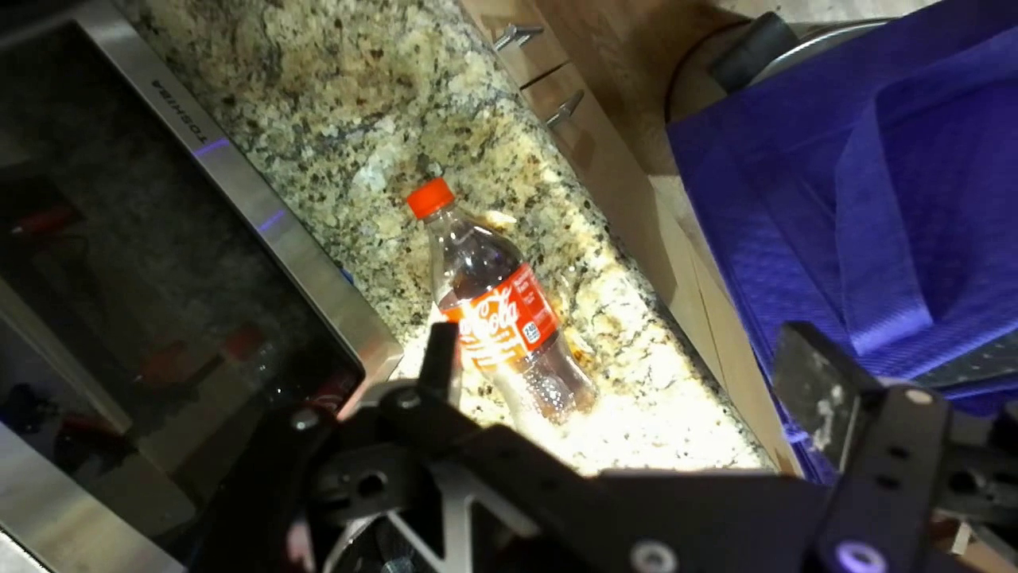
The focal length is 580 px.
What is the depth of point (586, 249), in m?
0.433
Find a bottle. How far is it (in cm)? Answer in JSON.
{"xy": [486, 289], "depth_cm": 38.6}
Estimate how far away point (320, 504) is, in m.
0.097
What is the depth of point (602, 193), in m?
0.677
